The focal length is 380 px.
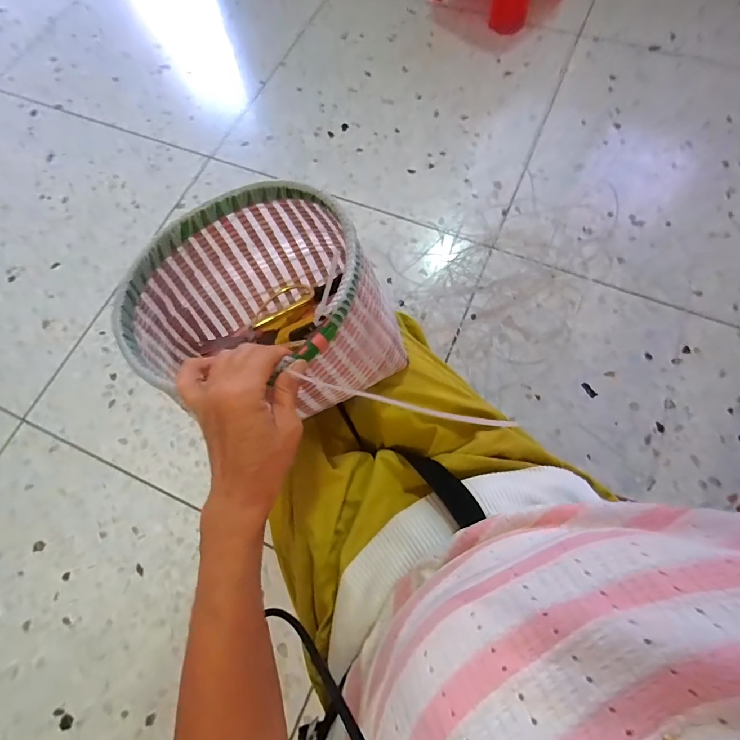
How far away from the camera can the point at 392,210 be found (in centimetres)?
106.8

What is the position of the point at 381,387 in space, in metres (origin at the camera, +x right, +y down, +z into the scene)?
(0.014, 0.022, 0.474)

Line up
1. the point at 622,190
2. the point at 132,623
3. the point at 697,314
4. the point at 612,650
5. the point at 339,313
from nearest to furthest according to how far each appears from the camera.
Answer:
the point at 612,650
the point at 339,313
the point at 132,623
the point at 697,314
the point at 622,190

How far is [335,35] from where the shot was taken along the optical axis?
132.2cm

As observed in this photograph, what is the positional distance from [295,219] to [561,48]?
4.733 ft

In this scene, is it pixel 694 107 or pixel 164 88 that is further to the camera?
pixel 164 88

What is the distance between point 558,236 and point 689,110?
0.62 m

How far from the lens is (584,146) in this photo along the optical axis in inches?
44.47

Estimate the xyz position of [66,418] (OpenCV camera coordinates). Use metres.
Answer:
(-0.738, 0.117, 0.928)

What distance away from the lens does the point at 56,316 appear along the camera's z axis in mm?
1011

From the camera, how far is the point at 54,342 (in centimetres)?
98.5

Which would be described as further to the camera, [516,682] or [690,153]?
[690,153]

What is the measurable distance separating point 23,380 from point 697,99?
2016mm

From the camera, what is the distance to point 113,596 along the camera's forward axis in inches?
31.57

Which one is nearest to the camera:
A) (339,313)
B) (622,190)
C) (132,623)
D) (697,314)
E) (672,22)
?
(339,313)

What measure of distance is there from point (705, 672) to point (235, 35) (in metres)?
1.82

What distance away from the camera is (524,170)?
1.10 m

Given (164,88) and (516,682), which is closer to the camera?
(516,682)

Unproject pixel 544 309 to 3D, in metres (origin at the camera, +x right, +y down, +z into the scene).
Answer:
(0.435, -0.151, 0.951)

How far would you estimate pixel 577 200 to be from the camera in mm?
1049

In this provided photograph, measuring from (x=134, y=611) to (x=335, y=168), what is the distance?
121.4cm

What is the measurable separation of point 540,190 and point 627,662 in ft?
3.74

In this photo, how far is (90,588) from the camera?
2.658 ft
